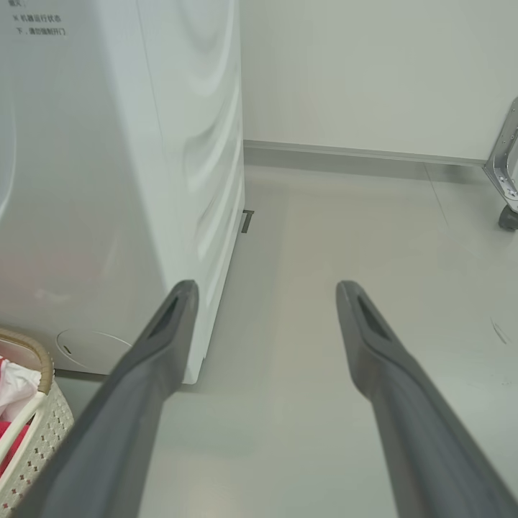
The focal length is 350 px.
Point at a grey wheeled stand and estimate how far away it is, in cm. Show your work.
Location: (516, 209)
Edge pixels: (507, 114), (508, 229)
Span in pixels = sqrt((508 - 507)^2 + (229 - 114)^2) = 115 px
True span: about 24.3 cm
Distance = focal length * true span / span in pixels = 350 * 24.3 / 115 = 74.0 cm
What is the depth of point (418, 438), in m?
0.06
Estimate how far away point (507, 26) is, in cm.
61.8
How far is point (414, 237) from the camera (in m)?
0.72
